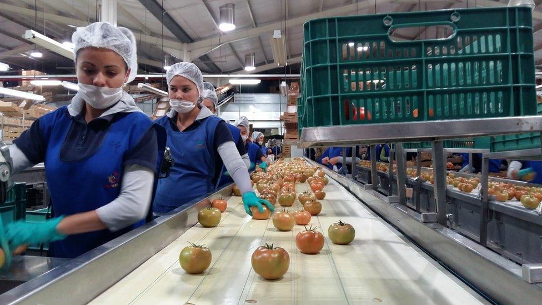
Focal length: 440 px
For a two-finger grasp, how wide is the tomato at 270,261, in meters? 0.083 meters
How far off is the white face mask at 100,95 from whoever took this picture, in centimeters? 134.0 centimeters
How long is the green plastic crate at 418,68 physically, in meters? 0.564 meters
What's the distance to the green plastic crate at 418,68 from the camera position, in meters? 1.088 meters
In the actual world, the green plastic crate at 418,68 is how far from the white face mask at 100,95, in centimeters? 91.3 centimeters
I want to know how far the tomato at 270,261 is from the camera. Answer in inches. 41.8 inches
